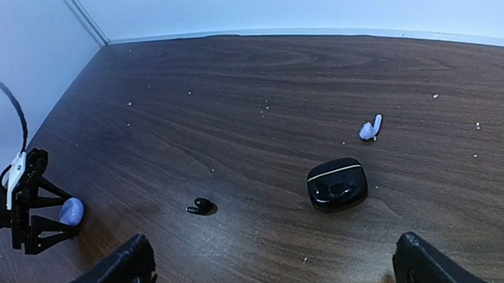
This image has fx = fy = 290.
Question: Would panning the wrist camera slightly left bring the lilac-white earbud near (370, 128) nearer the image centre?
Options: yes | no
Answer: no

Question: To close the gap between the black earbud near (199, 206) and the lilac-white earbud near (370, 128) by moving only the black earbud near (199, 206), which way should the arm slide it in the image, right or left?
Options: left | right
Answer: right

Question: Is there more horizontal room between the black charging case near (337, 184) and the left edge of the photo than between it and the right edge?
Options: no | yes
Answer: yes

